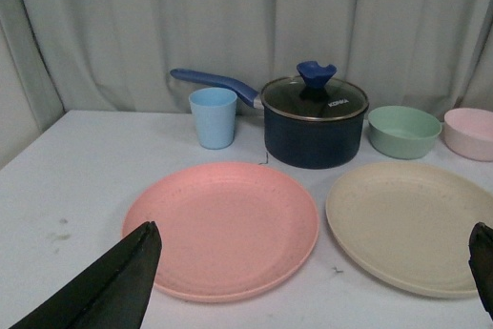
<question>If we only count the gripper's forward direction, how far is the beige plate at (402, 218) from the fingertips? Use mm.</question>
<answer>Approximately 292 mm</answer>
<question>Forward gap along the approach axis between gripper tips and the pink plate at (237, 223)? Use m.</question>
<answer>Approximately 0.281 m</answer>
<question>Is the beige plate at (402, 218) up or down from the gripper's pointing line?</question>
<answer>Down</answer>
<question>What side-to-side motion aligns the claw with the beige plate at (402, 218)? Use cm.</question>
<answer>Right: 15.7 cm</answer>
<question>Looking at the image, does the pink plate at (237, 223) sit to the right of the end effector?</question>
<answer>No</answer>
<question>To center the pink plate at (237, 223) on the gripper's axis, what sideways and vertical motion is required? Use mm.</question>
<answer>Left: 51 mm and down: 248 mm</answer>
